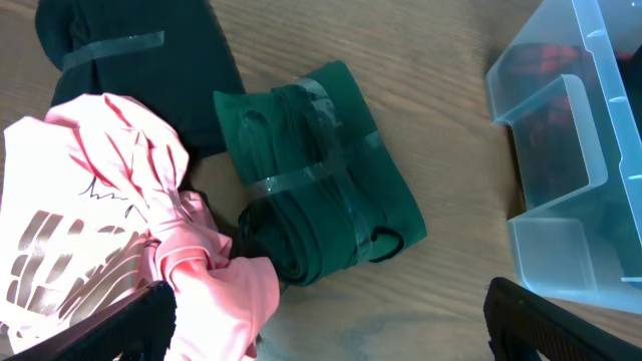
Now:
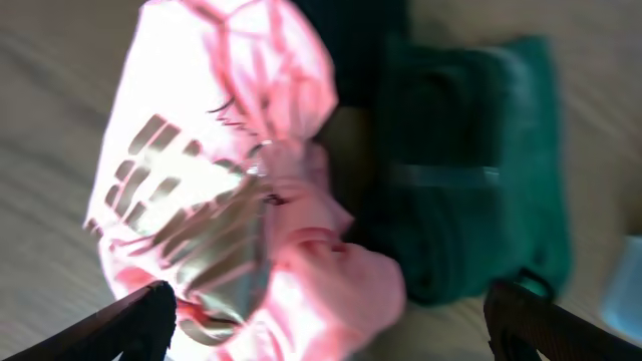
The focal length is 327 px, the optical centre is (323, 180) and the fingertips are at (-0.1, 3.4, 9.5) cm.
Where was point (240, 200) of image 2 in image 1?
[125, 253]
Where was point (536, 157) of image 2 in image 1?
[354, 146]
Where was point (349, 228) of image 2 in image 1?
[228, 246]
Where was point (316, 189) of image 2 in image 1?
[191, 224]
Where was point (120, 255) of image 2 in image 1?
[28, 336]
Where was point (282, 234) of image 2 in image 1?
[161, 265]
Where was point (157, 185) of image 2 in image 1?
[52, 266]
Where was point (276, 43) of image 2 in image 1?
[123, 127]
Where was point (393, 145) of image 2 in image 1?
[245, 171]
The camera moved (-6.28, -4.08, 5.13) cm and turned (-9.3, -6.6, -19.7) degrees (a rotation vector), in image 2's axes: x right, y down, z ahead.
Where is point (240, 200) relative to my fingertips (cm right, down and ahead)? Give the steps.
In image 1: (125, 253)
Lens distortion: small
Without the rotation = (125, 253) rotated by (9.3, 6.6, 19.7) degrees = (171, 137)
Parallax in x = 171 - 240 = -69 px
Pixels from centre = 171 - 323 = -152 px
Depth = (focal length * move right - pixels from centre * move ahead) / parallax = (327 * (-6.28) - (-152) * 5.13) / (-69) = (-2053.56 - (-779.76)) / (-69) = -1273.8 / (-69) = 18.5 cm
Right of the camera = (x - centre x) * depth / focal length = (240 - 323) * 18.5 / 327 = -4.7 cm
Down from the camera = (y - centre y) * depth / focal length = (200 - 180) * 18.5 / 327 = 1.1 cm
Offset = (right, down, depth) - fingertips = (-4.7, 1.1, 18.5) - (-0.1, 3.4, 9.5) = (-4.6, -2.3, 9.0) cm
Is that point where the fingertips would close? no
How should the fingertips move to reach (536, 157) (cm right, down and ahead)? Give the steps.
In image 1: (354, 146)
Lens distortion: small
Without the rotation = (354, 146) rotated by (9.3, 6.6, 19.7) degrees = (413, 111)
Parallax in x = 413 - 536 = -123 px
Pixels from centre = 413 - 323 = 90 px
Depth = (focal length * move right - pixels from centre * move ahead) / parallax = (327 * (-6.28) - 90 * 5.13) / (-123) = (-2053.56 - 461.7) / (-123) = -2515.26 / (-123) = 20.4 cm
Right of the camera = (x - centre x) * depth / focal length = (536 - 323) * 20.4 / 327 = 13.3 cm
Down from the camera = (y - centre y) * depth / focal length = (157 - 180) * 20.4 / 327 = -1.4 cm
Offset = (right, down, depth) - fingertips = (13.3, -1.4, 20.4) - (-0.1, 3.4, 9.5) = (13.4, -4.8, 10.9) cm
Is that point where the fingertips would close? no
